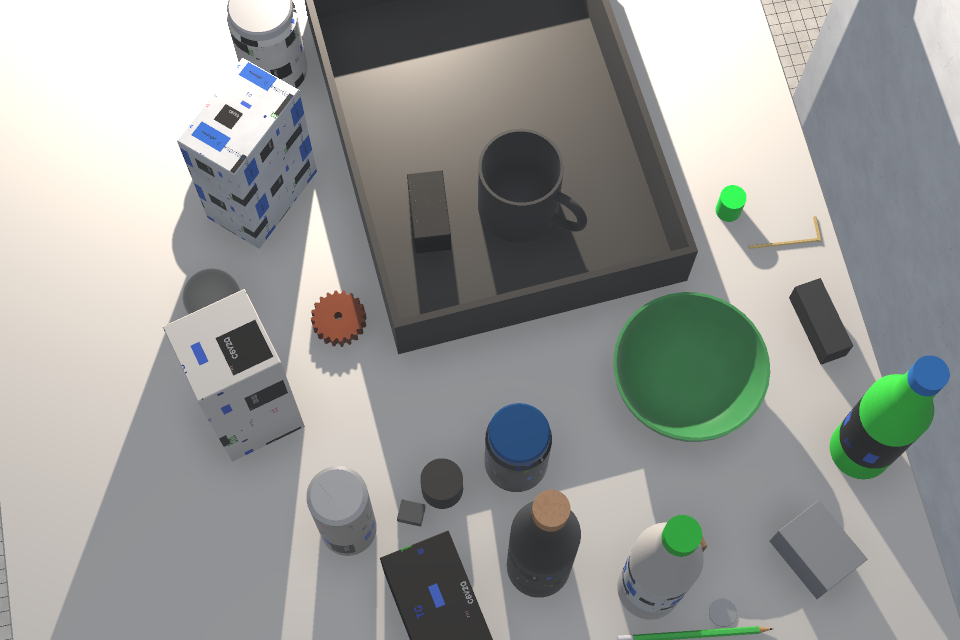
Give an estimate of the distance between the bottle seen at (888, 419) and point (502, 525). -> 1.2 feet.
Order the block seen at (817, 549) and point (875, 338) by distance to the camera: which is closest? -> The block seen at (817, 549).
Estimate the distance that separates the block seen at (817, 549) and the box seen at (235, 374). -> 1.8 feet.
